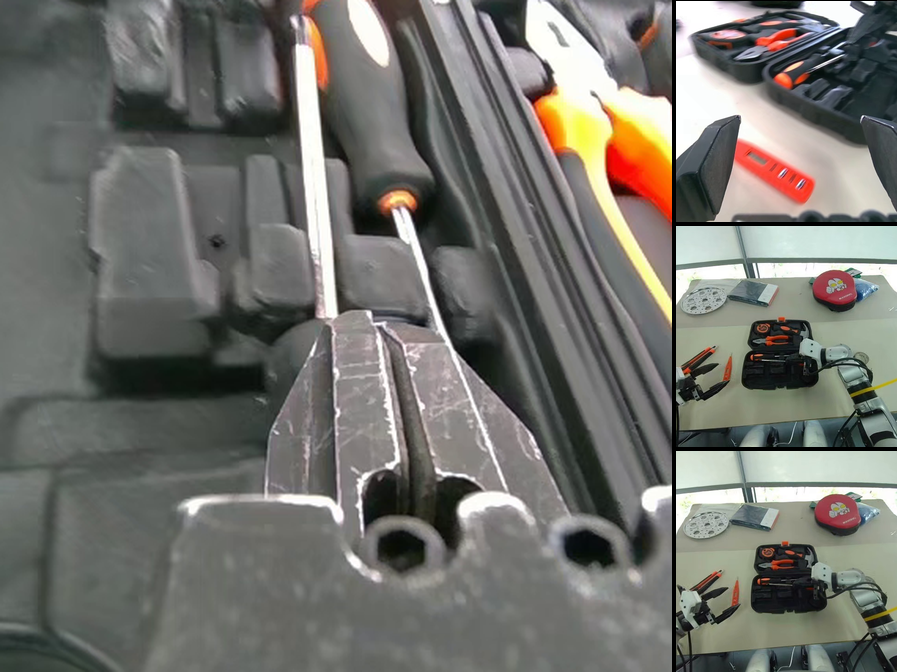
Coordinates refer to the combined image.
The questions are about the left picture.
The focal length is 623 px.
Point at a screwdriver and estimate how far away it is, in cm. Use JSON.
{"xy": [361, 66], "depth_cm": 16.9}
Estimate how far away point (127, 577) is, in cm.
9.6
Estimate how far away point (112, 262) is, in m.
0.123
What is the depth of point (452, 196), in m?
0.152
